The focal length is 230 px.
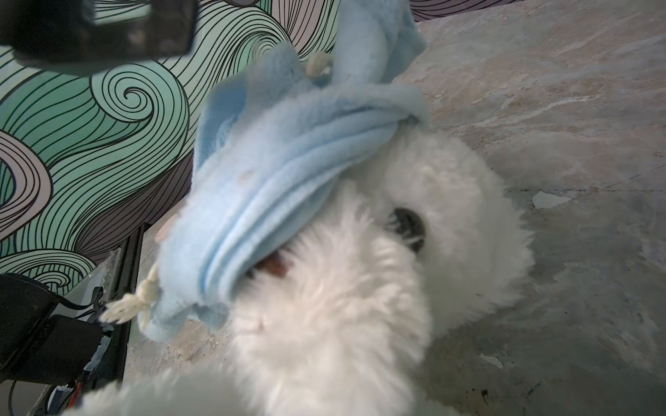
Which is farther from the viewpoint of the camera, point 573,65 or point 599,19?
point 599,19

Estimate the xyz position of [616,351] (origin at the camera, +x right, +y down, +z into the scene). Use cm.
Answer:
(13.3, 6.7, 11.3)

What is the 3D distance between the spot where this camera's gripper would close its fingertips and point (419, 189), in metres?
0.064

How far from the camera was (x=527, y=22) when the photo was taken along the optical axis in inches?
12.26

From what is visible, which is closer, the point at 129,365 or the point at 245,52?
the point at 129,365

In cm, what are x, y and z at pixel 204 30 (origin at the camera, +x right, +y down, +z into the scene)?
(-29.0, -34.1, 48.9)

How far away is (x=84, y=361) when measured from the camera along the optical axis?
10.98 inches

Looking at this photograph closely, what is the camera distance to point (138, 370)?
0.864ft

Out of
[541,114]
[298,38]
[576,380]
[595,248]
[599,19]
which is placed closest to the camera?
[576,380]

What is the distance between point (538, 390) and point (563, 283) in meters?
0.058

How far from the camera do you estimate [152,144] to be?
50.9 cm

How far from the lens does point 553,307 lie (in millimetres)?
133

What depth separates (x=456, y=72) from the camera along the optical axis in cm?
31.8

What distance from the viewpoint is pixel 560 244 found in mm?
150

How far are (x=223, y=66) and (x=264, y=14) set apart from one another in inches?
5.78

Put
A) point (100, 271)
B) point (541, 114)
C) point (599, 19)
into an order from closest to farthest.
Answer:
point (541, 114) < point (599, 19) < point (100, 271)

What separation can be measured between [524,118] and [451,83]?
0.118 meters

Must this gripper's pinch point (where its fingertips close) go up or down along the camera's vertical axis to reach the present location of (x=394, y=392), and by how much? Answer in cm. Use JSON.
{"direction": "up", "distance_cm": 1.9}

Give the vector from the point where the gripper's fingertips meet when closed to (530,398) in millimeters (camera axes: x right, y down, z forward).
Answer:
(95, 41, 23)

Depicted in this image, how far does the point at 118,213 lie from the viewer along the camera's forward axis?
518 millimetres

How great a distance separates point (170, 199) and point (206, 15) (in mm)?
387

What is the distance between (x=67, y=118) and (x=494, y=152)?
692 millimetres

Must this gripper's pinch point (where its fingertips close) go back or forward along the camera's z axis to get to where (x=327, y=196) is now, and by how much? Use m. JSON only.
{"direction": "back", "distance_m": 0.037}

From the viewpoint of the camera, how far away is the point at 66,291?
20.11 inches

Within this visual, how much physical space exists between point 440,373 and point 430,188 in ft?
0.397

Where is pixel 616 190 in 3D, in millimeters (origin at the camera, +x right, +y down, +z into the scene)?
(179, -8, 153)

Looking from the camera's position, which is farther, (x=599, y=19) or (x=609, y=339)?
(x=599, y=19)
